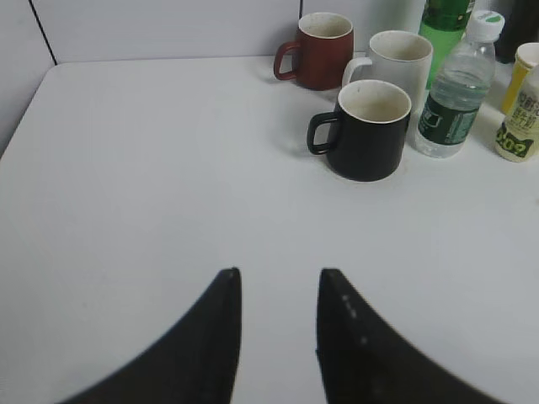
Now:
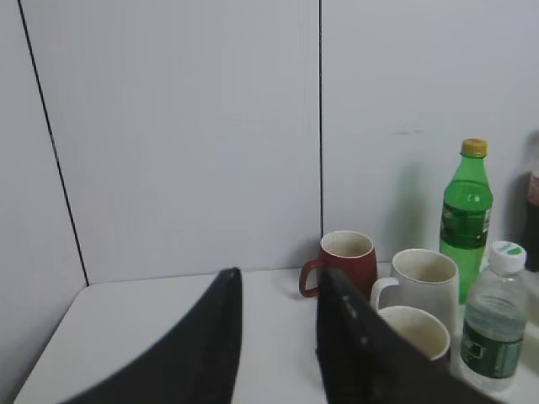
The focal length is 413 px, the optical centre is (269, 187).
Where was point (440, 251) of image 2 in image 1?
[419, 32]
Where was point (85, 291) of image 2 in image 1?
[53, 71]
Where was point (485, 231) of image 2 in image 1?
[469, 11]
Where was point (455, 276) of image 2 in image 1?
[428, 55]
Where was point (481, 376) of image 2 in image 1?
[432, 143]
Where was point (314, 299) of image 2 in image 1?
[288, 83]
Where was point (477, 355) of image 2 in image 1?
[433, 124]
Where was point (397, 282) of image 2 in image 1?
[370, 62]
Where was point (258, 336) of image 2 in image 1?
[232, 113]
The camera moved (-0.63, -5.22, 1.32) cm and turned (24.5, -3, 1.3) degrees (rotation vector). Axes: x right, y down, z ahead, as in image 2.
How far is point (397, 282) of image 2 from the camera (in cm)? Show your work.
Match in image 1: (370, 62)
Lens distortion: small
Corrected for the turn = (370, 62) rotated by (-24.5, 3, -1.3) degrees = (389, 240)
Shift in y = 240 - 282 = -42 px
Pixels from centre = 240 - 187 = 53 px
Depth = (focal length × move down - pixels from centre × move ahead) / shift = (413 × (-5.22) - 53 × 1.32) / (-42) = (-2155.86 - 69.96) / (-42) = -2225.82 / (-42) = 53.0 cm
